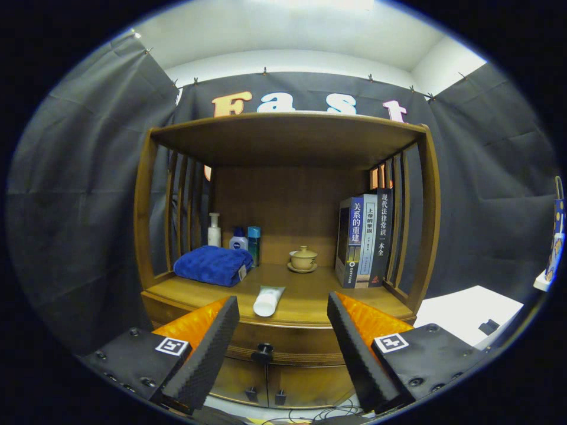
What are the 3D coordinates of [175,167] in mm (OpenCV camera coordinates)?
(-291, -141, 452)

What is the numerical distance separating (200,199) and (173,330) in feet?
1.865

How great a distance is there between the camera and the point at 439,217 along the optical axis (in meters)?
0.261

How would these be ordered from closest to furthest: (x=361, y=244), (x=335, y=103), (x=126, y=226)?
(x=361, y=244) < (x=126, y=226) < (x=335, y=103)

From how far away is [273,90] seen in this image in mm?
1065

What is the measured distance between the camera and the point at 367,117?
0.960 feet

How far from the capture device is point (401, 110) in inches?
36.80

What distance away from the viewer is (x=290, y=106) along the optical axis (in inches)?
40.62

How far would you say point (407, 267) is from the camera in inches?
34.08

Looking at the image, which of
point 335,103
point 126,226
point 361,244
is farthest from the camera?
point 335,103

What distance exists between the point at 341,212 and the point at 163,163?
109.1 centimetres

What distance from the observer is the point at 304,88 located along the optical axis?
104.0 cm

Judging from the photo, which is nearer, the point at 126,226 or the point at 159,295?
the point at 159,295

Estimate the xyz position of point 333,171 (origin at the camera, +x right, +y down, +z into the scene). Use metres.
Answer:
(0.179, -0.169, 0.661)

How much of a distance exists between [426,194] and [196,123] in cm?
47.7

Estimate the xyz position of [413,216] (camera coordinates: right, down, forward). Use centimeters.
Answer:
(70.9, 2.0, 88.6)

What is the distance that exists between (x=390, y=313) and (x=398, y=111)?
4.306 ft

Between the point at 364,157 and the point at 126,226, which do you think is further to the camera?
the point at 126,226

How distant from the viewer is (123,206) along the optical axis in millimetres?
721

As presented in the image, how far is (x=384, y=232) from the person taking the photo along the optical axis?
1.361 ft

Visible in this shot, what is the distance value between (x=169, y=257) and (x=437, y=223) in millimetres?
593

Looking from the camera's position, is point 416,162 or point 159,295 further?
point 416,162

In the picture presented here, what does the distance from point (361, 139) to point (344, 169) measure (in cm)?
27.6
